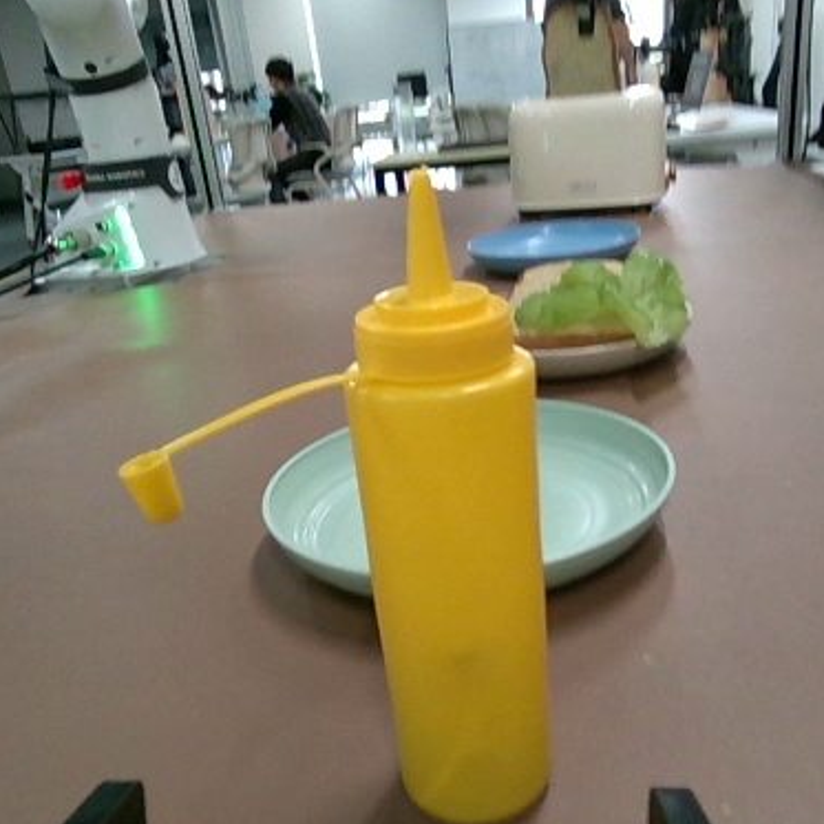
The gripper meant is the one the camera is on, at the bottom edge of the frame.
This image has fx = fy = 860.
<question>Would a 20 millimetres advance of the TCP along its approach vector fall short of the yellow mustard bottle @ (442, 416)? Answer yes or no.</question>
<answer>Yes</answer>
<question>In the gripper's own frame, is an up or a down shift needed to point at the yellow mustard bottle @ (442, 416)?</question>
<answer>Up</answer>
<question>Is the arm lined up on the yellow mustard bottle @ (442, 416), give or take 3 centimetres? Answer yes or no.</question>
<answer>No</answer>
